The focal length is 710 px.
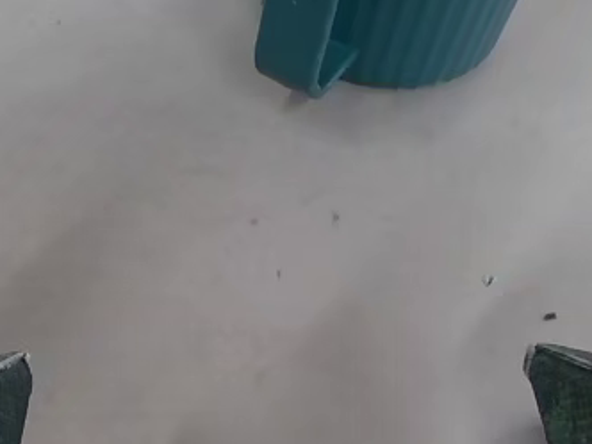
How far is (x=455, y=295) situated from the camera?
0.165 m

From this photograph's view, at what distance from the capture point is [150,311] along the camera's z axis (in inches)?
5.96

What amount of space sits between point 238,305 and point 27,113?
0.081 meters

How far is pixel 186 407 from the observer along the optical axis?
0.452 ft

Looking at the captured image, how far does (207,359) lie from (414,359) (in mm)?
44

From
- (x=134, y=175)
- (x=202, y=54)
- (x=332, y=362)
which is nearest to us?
(x=332, y=362)

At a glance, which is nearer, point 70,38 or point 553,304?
point 553,304

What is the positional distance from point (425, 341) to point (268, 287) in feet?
0.119

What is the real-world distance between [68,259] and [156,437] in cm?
4.9

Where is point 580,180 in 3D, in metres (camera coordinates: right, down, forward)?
(0.072, -0.010, 0.190)

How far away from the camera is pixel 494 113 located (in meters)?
0.201

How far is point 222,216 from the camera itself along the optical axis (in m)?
0.170

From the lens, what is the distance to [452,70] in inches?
8.02

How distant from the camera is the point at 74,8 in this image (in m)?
0.213

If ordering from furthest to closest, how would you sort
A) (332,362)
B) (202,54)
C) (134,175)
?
(202,54) > (134,175) > (332,362)

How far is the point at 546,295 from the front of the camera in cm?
16.8

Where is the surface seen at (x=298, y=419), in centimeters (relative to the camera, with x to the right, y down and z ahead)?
(0.1, 4.0, 14.0)

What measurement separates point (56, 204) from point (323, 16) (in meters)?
0.079

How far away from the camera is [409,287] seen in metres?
0.164

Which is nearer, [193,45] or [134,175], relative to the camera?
[134,175]

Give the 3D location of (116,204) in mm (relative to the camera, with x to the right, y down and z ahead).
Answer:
(-44, -4, 169)

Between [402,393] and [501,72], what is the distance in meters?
0.107
